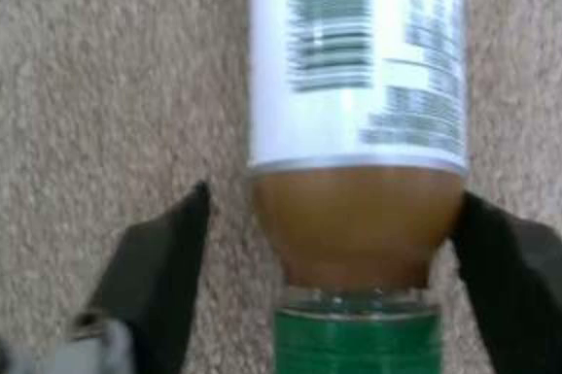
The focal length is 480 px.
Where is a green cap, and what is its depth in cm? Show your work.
Position in the image: (355, 373)
Opposite edges: (275, 370), (439, 370)
Size in the image = 439 - 275 = 164 px
Actual size ~ 3.6 cm
Distance from the camera = focal length * actual size / size in the image = 480 * 3.6 / 164 = 10.5 cm
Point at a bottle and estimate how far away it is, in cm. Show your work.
Position in the image: (358, 122)
Opposite edges: (250, 150), (466, 150)
Size in the image = 466 - 250 = 216 px
Actual size ~ 4.9 cm
Distance from the camera = focal length * actual size / size in the image = 480 * 4.9 / 216 = 10.9 cm
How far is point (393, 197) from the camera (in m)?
0.100
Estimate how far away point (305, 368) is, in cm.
10.1
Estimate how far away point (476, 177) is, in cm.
14.4
